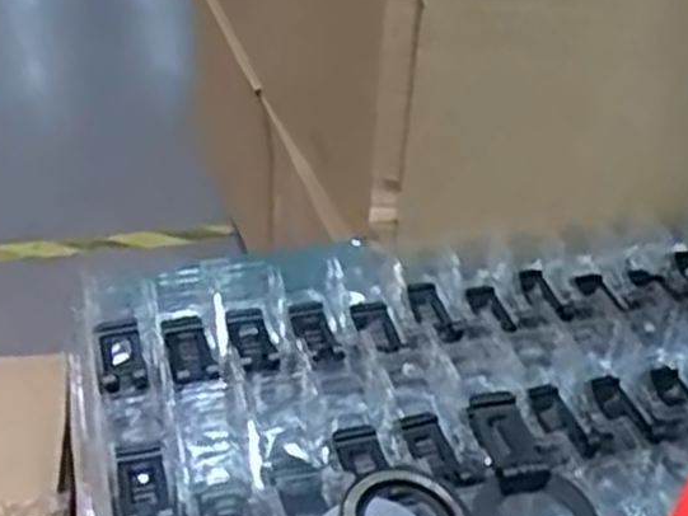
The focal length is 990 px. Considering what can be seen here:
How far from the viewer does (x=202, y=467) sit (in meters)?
0.506

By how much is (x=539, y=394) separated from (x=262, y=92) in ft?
2.777

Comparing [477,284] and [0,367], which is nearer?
[477,284]

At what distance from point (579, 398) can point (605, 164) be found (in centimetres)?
17.2

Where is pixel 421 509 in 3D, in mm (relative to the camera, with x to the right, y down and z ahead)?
(35, 113, 439)

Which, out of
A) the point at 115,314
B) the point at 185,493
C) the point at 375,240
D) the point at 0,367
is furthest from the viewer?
the point at 0,367

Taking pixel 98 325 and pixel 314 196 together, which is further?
pixel 314 196

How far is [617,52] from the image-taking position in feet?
1.973

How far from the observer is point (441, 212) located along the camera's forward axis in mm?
643

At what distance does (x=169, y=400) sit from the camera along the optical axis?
504 mm

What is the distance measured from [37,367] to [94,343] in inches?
13.03

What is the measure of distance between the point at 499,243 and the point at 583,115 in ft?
0.319

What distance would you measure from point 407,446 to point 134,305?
0.596 ft

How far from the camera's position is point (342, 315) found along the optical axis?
0.572 meters

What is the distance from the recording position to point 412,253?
64.1 centimetres

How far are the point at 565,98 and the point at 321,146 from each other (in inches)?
21.03

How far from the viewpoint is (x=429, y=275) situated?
604 mm

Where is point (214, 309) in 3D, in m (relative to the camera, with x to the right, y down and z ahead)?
(-0.074, 0.030, 0.569)

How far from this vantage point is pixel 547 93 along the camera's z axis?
0.613 m

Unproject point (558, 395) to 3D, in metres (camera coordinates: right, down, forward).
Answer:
(0.117, 0.075, 0.531)

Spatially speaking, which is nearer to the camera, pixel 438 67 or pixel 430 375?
pixel 430 375

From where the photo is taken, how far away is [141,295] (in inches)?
22.44

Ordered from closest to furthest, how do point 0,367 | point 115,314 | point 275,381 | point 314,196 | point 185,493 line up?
point 185,493 < point 275,381 < point 115,314 < point 0,367 < point 314,196
